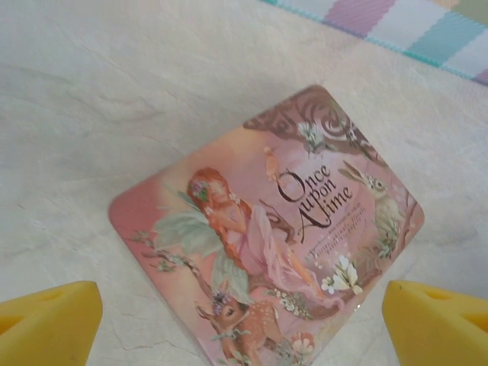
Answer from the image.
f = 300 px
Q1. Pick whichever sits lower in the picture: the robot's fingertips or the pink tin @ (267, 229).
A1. In the picture, the robot's fingertips appear lower than the pink tin @ (267, 229).

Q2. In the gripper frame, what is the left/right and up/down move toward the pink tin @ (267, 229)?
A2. The gripper should go 2.1 cm right and 6.3 cm down.

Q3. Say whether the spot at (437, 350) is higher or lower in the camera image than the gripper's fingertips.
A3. The spot at (437, 350) is lower in the camera image.

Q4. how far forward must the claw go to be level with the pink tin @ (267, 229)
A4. Estimated 12.9 cm.

